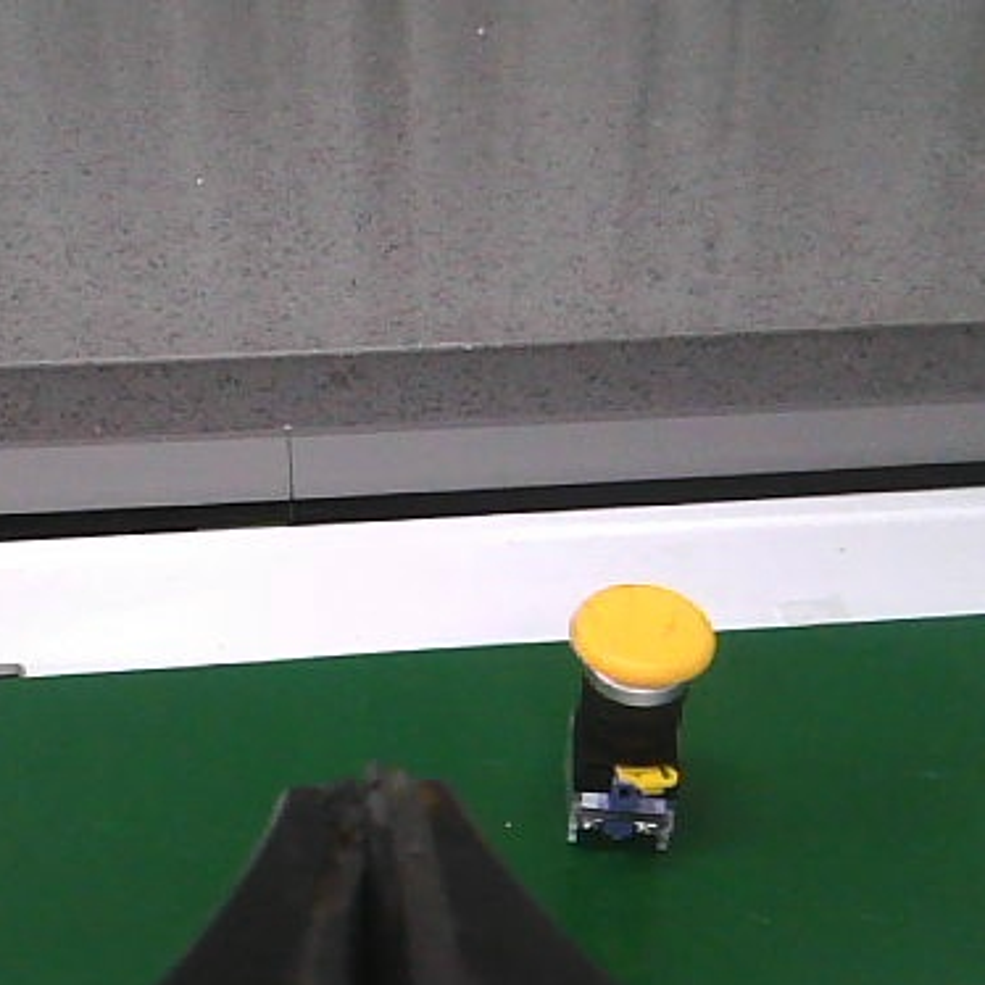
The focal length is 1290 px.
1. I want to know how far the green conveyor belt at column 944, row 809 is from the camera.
Close to 0.393 meters.
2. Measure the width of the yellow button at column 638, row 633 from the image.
Roughly 0.039 meters.
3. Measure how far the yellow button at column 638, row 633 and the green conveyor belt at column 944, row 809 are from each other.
Best guess: 0.116 meters.
